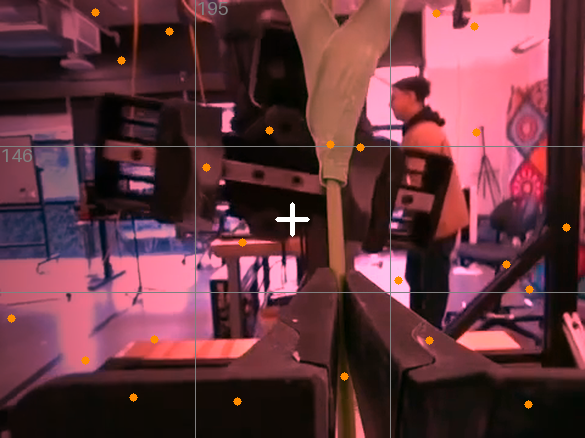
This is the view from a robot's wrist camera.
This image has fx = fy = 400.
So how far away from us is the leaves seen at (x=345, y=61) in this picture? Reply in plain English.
Its depth is about 0.4 ft.
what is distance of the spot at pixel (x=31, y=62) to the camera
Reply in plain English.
Depth: 15.1 ft.
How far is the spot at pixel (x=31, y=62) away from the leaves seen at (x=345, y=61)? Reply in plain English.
I get 18.6 ft.
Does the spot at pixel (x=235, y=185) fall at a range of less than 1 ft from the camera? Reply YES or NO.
YES
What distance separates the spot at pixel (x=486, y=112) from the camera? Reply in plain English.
Maybe 14.5 ft.
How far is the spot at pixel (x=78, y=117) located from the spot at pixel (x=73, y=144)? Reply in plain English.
About 1.1 ft, straight-line.
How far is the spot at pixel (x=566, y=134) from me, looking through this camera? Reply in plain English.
The spot at pixel (x=566, y=134) sits about 1.8 ft away.
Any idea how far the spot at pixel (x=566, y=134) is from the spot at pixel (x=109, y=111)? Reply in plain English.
Around 2.0 ft.
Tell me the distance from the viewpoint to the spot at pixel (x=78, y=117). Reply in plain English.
Close to 15.5 ft.
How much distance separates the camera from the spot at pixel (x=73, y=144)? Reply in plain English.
Estimated at 15.6 ft.
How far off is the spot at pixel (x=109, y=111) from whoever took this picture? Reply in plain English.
Around 0.6 ft.
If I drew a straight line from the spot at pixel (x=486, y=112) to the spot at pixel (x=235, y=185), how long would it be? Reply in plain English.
About 16.2 ft.
